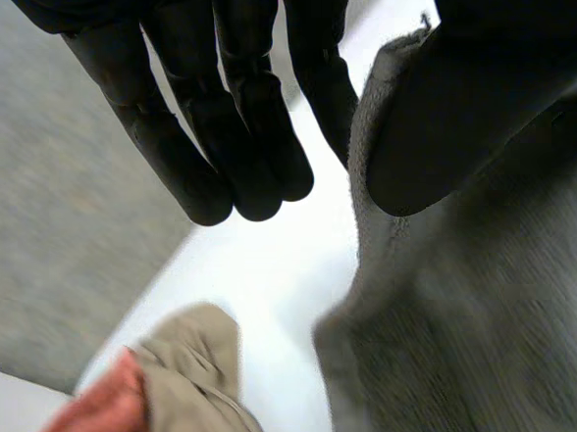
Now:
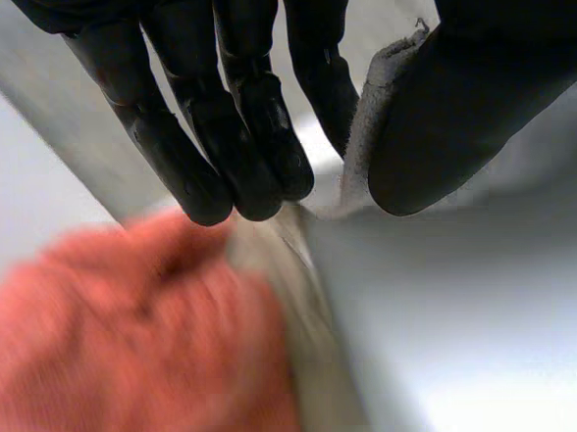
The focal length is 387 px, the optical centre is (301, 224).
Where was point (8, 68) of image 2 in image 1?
out of view
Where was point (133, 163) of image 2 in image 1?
[49, 323]
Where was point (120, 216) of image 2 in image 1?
[58, 383]
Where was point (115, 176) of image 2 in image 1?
[34, 346]
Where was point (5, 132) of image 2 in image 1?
out of view
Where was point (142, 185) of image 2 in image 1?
[69, 341]
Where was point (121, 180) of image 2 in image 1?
[42, 347]
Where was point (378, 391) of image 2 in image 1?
out of view
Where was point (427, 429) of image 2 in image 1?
out of view
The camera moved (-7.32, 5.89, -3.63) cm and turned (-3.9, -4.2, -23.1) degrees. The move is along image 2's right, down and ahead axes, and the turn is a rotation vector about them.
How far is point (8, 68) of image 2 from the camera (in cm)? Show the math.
In image 1: out of view, so can't triangulate
Estimated depth ≈ 50.8 cm
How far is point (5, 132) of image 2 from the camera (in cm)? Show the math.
In image 1: out of view, so can't triangulate
Estimated depth ≈ 48.4 cm
